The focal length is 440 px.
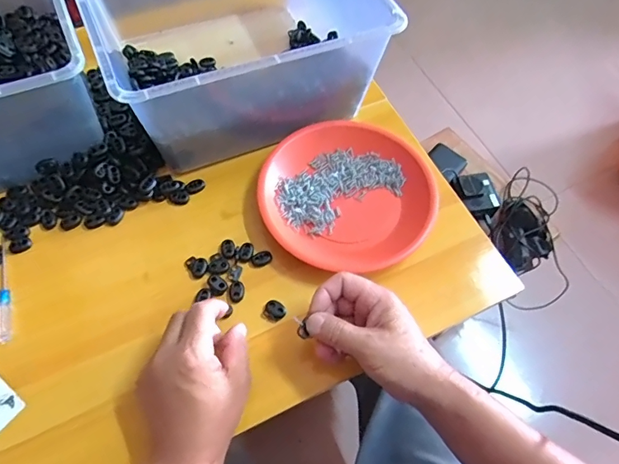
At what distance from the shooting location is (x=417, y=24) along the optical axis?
71.18 inches

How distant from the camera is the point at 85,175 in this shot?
49.2 cm

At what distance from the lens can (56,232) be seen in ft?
1.576

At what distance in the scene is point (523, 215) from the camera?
2.464 ft

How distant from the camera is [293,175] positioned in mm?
522

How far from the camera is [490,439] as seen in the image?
341mm

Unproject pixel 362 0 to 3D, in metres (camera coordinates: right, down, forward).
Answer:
(0.061, -0.266, 0.501)

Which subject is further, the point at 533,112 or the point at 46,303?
the point at 533,112

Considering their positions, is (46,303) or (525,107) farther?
(525,107)

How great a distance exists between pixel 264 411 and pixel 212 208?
0.226m

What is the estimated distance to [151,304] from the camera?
17.81 inches

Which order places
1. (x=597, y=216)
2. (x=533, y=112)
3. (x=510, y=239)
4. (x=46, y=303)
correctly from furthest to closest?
(x=533, y=112), (x=597, y=216), (x=510, y=239), (x=46, y=303)

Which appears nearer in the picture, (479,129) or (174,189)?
(174,189)

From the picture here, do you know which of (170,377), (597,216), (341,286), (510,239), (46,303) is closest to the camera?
(170,377)

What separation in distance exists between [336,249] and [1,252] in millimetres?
349

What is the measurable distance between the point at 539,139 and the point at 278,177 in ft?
4.593

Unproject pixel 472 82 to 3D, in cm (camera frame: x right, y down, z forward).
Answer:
(63.9, -58.5, 169.2)

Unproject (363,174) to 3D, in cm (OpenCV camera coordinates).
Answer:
(6.4, -6.7, 51.4)

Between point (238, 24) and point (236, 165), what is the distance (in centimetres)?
26.3

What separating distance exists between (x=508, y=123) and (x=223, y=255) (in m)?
1.484

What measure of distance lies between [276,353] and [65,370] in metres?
0.197

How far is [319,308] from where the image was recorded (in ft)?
1.276

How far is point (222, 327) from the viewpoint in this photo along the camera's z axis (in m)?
0.431
